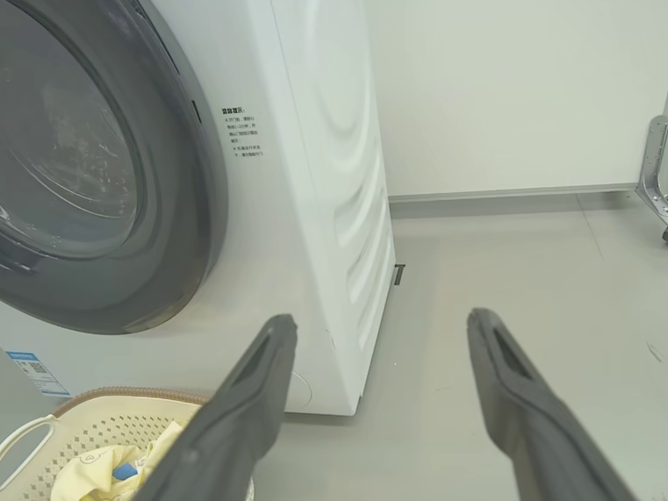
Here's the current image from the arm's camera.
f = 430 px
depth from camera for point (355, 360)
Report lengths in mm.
Maybe 638 mm.
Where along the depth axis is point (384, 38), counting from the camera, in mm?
Point (384, 38) sits about 931 mm away.
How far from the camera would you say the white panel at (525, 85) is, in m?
Estimated at 0.920 m.
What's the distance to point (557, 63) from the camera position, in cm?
88.5 cm.
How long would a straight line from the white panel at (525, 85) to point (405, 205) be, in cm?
43.8 cm
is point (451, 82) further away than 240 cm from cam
No.
